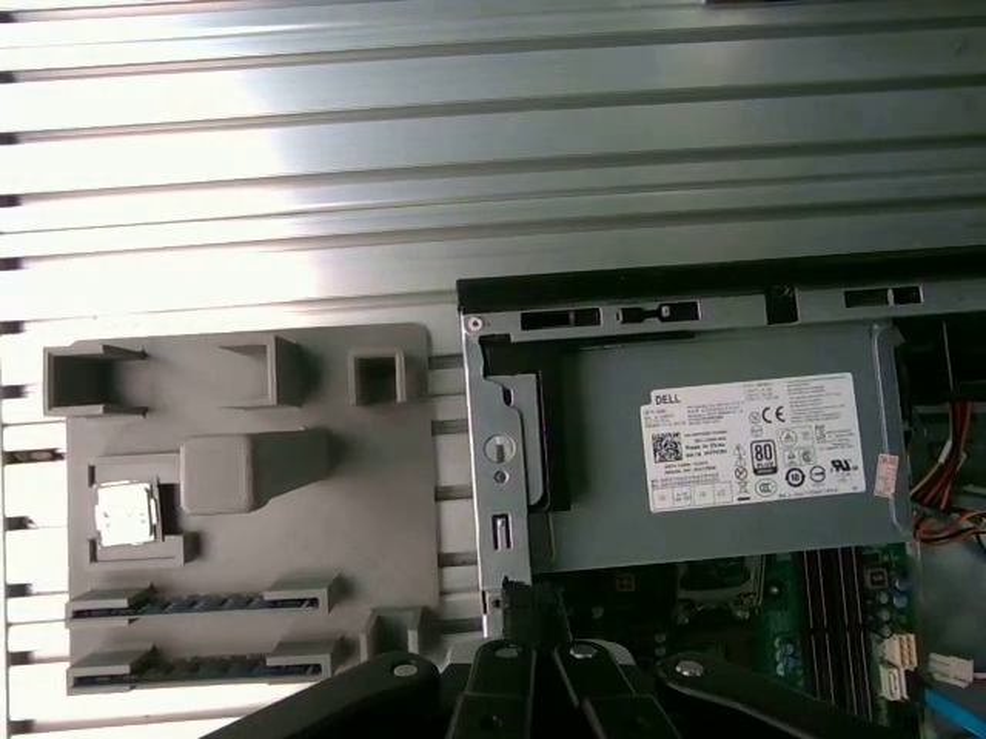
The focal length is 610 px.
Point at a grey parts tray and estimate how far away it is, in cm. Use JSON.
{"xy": [268, 454], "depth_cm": 24.6}
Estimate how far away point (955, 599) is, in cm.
36.6
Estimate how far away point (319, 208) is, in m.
0.379
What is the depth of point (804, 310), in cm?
20.7
